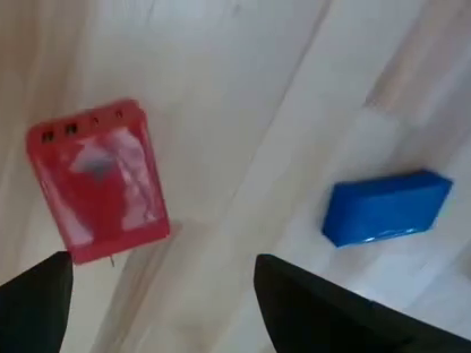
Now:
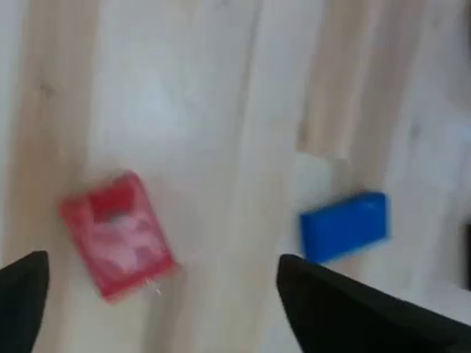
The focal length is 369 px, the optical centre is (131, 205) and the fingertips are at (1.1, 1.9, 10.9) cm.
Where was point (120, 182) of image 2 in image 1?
[115, 114]
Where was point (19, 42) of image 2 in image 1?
out of view
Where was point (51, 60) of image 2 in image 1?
out of view
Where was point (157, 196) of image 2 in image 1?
[162, 134]
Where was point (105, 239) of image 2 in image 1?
[81, 189]
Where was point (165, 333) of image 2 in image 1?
[139, 286]
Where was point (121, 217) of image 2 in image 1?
[107, 164]
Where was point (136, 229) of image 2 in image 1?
[124, 182]
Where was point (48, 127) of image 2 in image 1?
[29, 20]
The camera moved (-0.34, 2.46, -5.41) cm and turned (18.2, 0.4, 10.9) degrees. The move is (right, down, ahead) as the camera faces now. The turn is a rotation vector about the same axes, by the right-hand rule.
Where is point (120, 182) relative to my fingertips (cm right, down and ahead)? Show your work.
In image 1: (115, 114)
Lens distortion: small
Without the rotation = (115, 114) rotated by (-18.2, -0.4, -10.9) degrees = (107, 237)
Disparity in y = 237 - 182 = 55 px
Pixels from centre = 237 - 205 = 32 px
Depth = (focal length × move down - pixels from centre × move ahead) / disparity = (369 × 2.46 - 32 × (-5.41)) / 55 = (907.74 - (-173.12)) / 55 = 1080.86 / 55 = 19.7 cm
Right of the camera = (x - centre x) × depth / focal length = (120 - 131) × 19.7 / 369 = -0.6 cm
Down from the camera = (y - centre y) × depth / focal length = (182 - 205) × 19.7 / 369 = -1.2 cm
Offset = (right, down, depth) - fingertips = (-0.6, -1.2, 19.7) - (1.1, 1.9, 10.9) = (-1.7, -3.1, 8.8) cm
Between the fingers? no
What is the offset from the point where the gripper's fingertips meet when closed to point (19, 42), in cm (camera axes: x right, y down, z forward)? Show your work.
In image 1: out of view, so can't triangulate
Estimated depth ≈ 18.6 cm
Right of the camera = (x - centre x) × depth / focal length = (19 - 131) × 18.6 / 369 = -5.6 cm
Down from the camera = (y - centre y) × depth / focal length = (42 - 205) × 18.6 / 369 = -8.2 cm
Offset = (right, down, depth) - fingertips = (-5.6, -8.2, 18.6) - (1.1, 1.9, 10.9) = (-6.7, -10.1, 7.7) cm
Between the fingers? no
